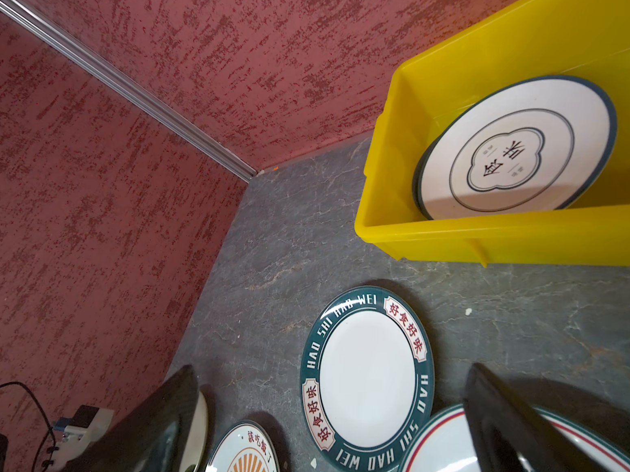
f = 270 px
Would the white plate @ (522, 153) come within reach after the fingertips travel 600 mm straight toward it?
[A] No
[B] Yes
B
In the wrist camera image, does the cream plate @ (243, 455) need to be moved right or left to be at the teal-rimmed plate @ (368, 369)?
[A] right
[B] left
A
Picture-wise, does getting the white plate @ (522, 153) to the cream plate @ (243, 455) require moving it down or up?
[A] down
[B] up
A
If you start at the cream plate @ (243, 455) and move toward the teal-rimmed plate @ (368, 369) in the picture, do you go down or up?
[A] up
[B] down
A
